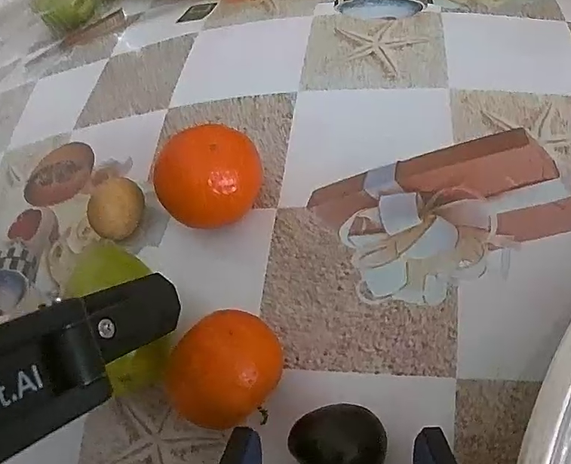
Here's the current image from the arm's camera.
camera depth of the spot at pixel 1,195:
244 millimeters.
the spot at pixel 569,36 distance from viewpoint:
187 millimeters.
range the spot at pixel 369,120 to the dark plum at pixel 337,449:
130 millimeters.
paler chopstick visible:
No.
